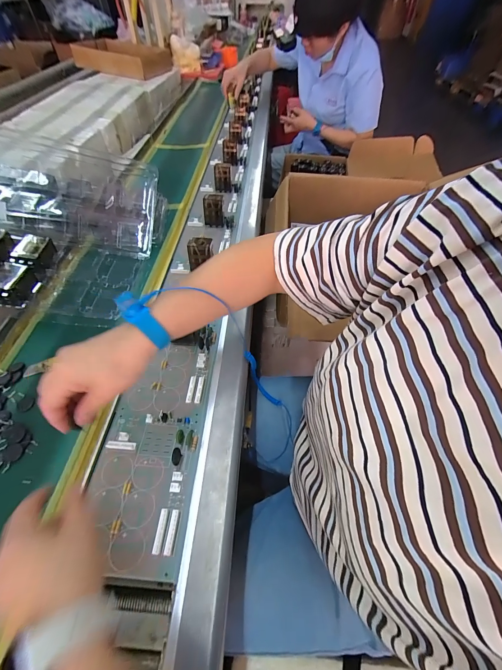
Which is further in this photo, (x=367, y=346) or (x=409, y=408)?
(x=367, y=346)

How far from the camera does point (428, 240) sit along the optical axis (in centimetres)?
21.9

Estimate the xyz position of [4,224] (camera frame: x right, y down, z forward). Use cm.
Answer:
(-45.1, -20.2, 51.4)

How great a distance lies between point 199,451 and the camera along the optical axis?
34.7cm

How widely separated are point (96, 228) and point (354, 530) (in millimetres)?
614

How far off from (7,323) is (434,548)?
560mm

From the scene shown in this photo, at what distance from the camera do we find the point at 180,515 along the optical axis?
1.015 feet

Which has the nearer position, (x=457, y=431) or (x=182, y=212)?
(x=457, y=431)

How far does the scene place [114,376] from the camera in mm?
263

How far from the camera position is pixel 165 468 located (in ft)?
1.114

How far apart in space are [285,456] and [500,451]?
402 millimetres

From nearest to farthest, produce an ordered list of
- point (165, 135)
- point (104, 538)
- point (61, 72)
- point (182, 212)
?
1. point (104, 538)
2. point (182, 212)
3. point (165, 135)
4. point (61, 72)

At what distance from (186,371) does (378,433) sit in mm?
279

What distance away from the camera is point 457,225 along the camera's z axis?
0.661 ft

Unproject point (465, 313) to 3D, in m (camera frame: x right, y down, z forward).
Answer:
(0.148, -0.015, 0.194)

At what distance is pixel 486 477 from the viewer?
160 mm

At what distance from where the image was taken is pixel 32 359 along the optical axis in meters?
0.462

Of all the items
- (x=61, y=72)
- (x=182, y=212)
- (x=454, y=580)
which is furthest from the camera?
(x=61, y=72)

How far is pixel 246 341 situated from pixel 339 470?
8.59 inches

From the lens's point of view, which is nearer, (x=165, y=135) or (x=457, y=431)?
(x=457, y=431)

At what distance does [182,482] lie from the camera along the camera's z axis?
328mm

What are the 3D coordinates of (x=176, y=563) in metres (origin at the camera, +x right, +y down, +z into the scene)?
(-0.075, 0.229, 0.282)

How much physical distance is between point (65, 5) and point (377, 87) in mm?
2150
